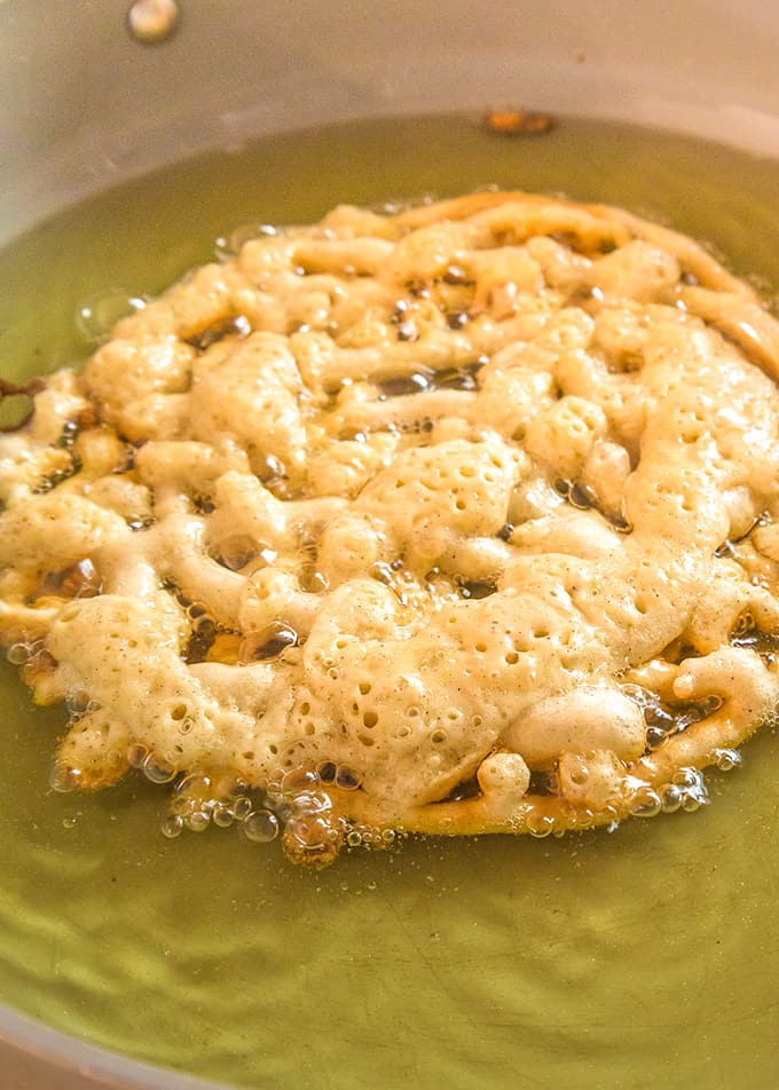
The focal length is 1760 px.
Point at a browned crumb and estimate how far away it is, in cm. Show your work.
Pixel: (518, 123)
Edges: (482, 120), (556, 124)
Span in pixels = sqrt((556 - 482)^2 + (124 - 120)^2) = 74 px
Real span: about 1.8 cm
Distance from the camera = focal length * real span / span in pixels = 1760 * 1.8 / 74 = 42.8 cm
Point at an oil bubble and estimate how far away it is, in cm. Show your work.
Pixel: (105, 314)
Edges: (79, 331), (139, 295)
Span in pixels = sqrt((139 - 79)^2 + (331 - 295)^2) = 70 px
Real span: about 1.5 cm
Distance from the camera = focal length * real span / span in pixels = 1760 * 1.5 / 70 = 37.7 cm
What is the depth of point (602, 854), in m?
0.304
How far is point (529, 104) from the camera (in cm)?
43.3
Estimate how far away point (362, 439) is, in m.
0.350
